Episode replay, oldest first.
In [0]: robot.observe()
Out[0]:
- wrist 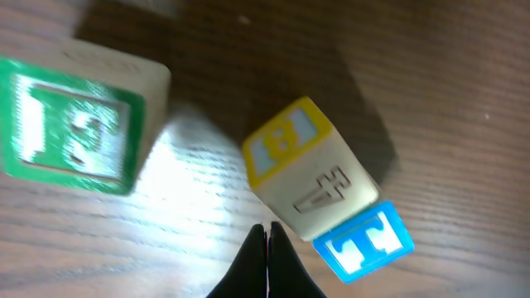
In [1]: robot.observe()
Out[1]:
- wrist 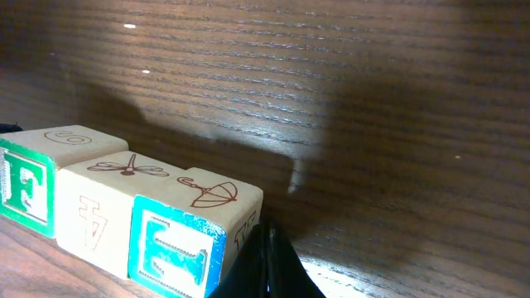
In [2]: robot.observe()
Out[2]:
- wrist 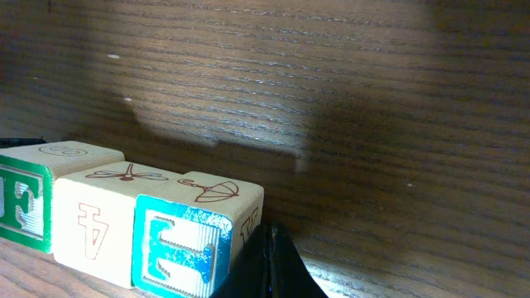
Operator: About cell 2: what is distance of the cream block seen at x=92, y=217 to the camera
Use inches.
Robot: 3.1 inches.
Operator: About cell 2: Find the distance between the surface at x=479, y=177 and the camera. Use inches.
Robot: 3.1 inches.
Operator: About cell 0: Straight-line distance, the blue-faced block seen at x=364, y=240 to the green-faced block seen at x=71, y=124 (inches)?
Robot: 3.7 inches.
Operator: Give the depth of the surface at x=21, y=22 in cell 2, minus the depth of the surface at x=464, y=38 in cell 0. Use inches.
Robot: 0.8 inches.
